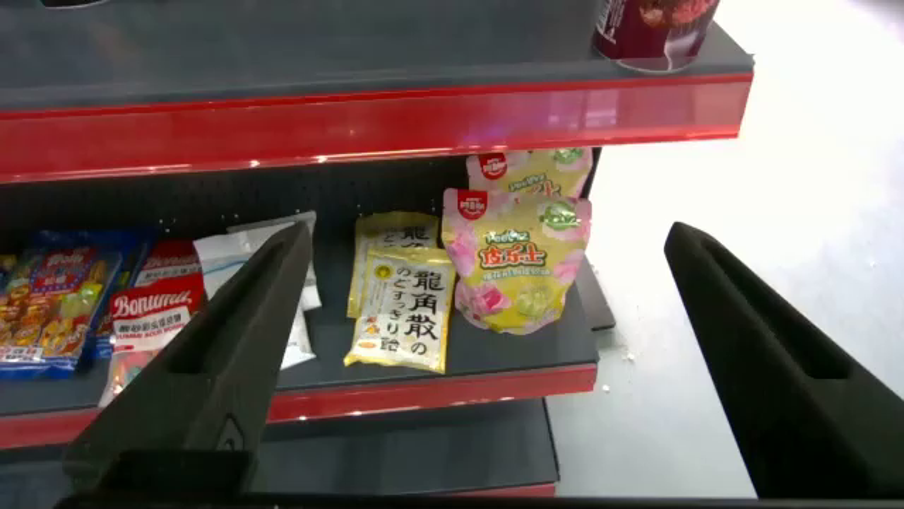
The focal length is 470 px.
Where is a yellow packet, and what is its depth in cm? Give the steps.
Pixel: (407, 289)
Edge pixels: (362, 304), (448, 313)
Size in pixels = sqrt((448 - 362)^2 + (313 - 304)^2) = 86 px
Actual size ≈ 11.7 cm
Distance from the camera = focal length * actual size / size in pixels = 470 * 11.7 / 86 = 63.9 cm
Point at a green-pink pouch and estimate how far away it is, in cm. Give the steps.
Pixel: (521, 242)
Edge pixels: (451, 260), (583, 264)
Size in pixels = sqrt((583 - 451)^2 + (264 - 260)^2) = 132 px
Actual size ≈ 15.6 cm
Distance from the camera = focal length * actual size / size in pixels = 470 * 15.6 / 132 = 55.5 cm
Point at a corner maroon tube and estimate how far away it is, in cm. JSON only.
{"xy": [653, 28], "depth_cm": 25.7}
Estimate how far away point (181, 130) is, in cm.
26.4
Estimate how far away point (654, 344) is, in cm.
115.4
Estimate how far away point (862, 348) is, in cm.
117.1
